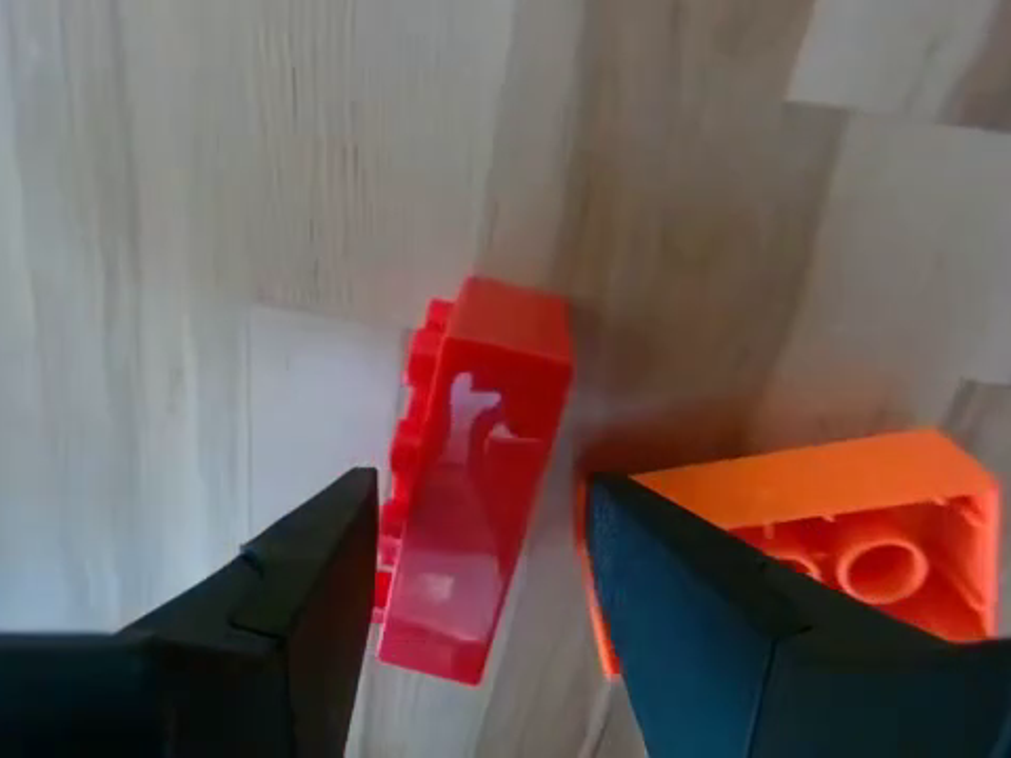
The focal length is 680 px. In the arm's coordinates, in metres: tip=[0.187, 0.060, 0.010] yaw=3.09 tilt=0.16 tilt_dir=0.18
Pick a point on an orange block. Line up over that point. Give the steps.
Orange block: pixel (873, 512)
Spot straight below the gripper: (493, 504)
Gap right in the picture ≈ 0.062 m
Gap up in the picture ≈ -0.005 m
Picture right, in the arm's axes = (cos(yaw), sin(yaw)) = (cos(3.09), sin(3.09)) = (-0.999, 0.052)
Picture up, in the arm's axes = (-sin(yaw), cos(yaw)) = (-0.052, -0.999)
Move = gap right · picture right + gap up · picture up = 0.062 · (-0.999, 0.052) + (-0.005) · (-0.052, -0.999) = (-0.062, 0.008) m
Target = tip + move = (0.187, 0.060) + (-0.062, 0.008) = (0.125, 0.068) m
Distance to move = √((-0.062)² + 0.008²) = 0.063 m
Already lined up (within 0.02 m)? 0.063 ≥ 0.02, so no
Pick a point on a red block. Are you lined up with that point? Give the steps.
Red block: pixel (489, 356)
Spot straight below the gripper: (493, 504)
Gap right in the picture ≈ -0.001 m
Gap up in the picture ≈ 0.026 m
Picture right, in the arm's axes = (cos(yaw), sin(yaw)) = (cos(3.09), sin(3.09)) = (-0.999, 0.052)
Picture up, in the arm's axes = (-sin(yaw), cos(yaw)) = (-0.052, -0.999)
Move = gap right · picture right + gap up · picture up = -0.001 · (-0.999, 0.052) + 0.026 · (-0.052, -0.999) = (0.000, -0.026) m
Target = tip + move = (0.187, 0.060) + (0.000, -0.026) = (0.187, 0.034) m
Distance to move = √(0.000² + (-0.026)²) = 0.026 m
Lined up (within 0.02 m)? 0.026 ≥ 0.02, so no
